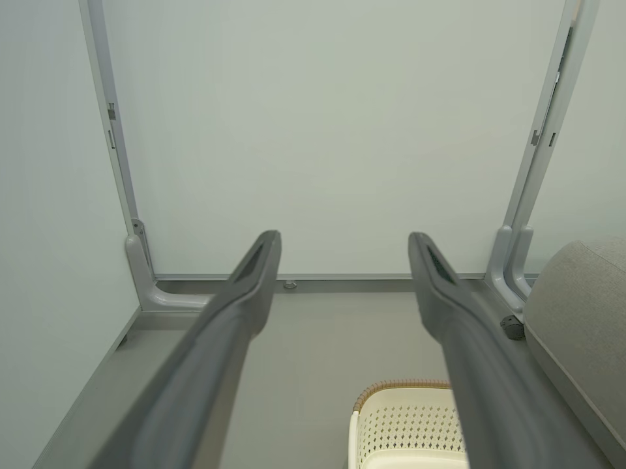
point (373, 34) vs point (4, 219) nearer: point (4, 219)
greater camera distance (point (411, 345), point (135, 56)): point (411, 345)
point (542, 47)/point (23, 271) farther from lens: point (542, 47)
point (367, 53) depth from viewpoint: 64.5 cm
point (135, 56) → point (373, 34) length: 47.9 cm
